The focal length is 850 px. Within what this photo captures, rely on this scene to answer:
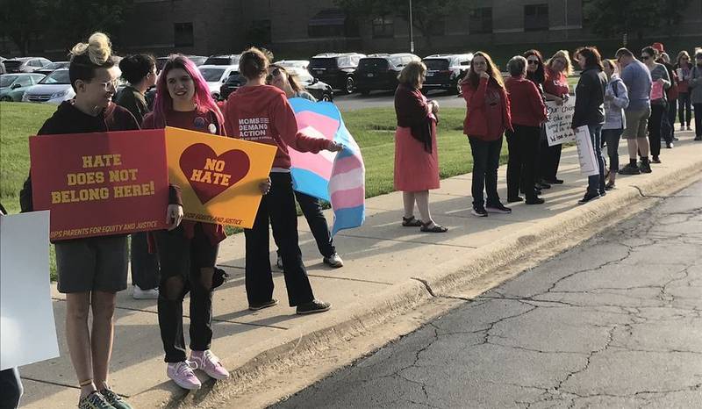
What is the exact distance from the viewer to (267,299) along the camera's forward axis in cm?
642

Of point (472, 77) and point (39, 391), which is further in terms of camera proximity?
point (472, 77)

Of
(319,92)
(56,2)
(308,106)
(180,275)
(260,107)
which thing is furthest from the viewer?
(56,2)

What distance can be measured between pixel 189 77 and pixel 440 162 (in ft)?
33.5

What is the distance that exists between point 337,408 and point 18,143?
44.6 ft

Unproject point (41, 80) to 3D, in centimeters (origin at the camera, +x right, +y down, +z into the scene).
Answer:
(-1183, -475, 3231)

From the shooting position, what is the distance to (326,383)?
511 centimetres

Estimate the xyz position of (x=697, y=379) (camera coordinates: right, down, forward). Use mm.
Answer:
(1993, 1008, 4867)

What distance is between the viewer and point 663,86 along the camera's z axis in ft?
49.0

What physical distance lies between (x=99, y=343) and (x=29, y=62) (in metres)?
46.4

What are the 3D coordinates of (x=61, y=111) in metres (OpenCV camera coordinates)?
(-1.41, -0.46, 4.13)

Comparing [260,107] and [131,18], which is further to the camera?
[131,18]

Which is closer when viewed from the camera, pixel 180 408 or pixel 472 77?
pixel 180 408

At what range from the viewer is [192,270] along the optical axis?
4.83 m

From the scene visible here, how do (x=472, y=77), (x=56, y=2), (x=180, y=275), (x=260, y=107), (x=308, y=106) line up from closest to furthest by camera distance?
(x=180, y=275)
(x=260, y=107)
(x=308, y=106)
(x=472, y=77)
(x=56, y=2)

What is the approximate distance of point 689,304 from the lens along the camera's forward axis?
6.46 metres

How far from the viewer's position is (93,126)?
4160 millimetres

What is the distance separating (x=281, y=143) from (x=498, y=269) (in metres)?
2.85

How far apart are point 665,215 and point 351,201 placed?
5018 mm

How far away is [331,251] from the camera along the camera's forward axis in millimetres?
7688

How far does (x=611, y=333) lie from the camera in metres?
5.81

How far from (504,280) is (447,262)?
52 cm

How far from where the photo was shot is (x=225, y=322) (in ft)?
20.0
